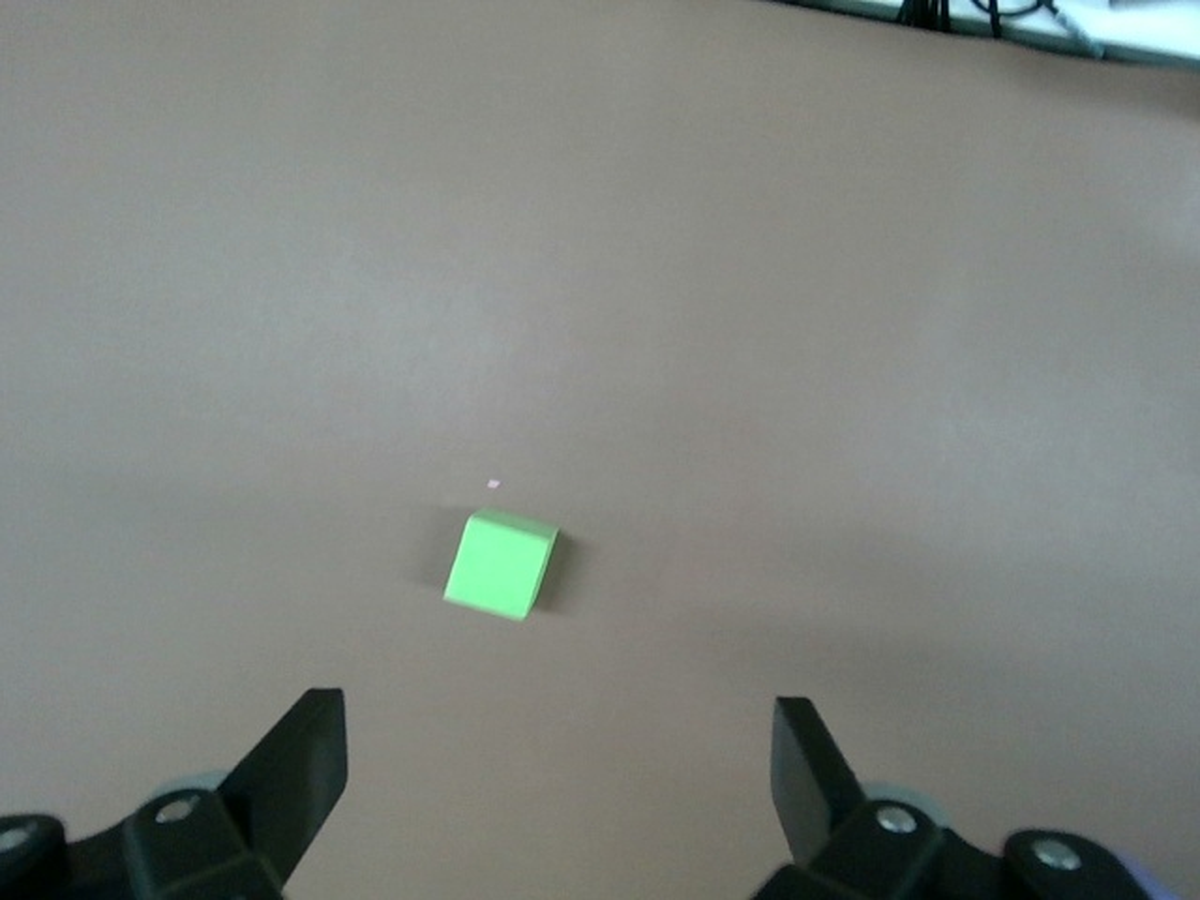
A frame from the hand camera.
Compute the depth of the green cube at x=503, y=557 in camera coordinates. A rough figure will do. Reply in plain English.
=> Estimated at 51 cm.
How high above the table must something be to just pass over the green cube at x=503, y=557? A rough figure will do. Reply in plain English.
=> Its top is 6 cm up.
